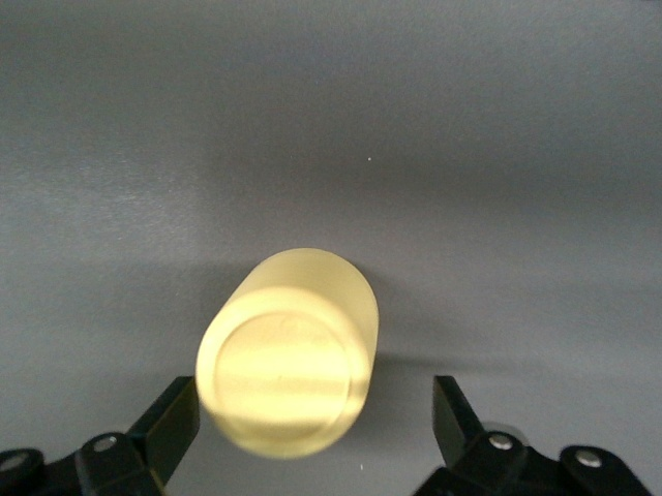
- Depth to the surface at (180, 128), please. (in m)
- 0.211m
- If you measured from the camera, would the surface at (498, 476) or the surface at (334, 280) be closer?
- the surface at (498, 476)
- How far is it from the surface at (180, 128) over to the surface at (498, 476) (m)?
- 0.205m
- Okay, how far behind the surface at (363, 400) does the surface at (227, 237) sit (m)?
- 0.082m
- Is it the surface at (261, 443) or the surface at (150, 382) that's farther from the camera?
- the surface at (150, 382)
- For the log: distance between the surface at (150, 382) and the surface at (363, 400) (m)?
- 0.141m
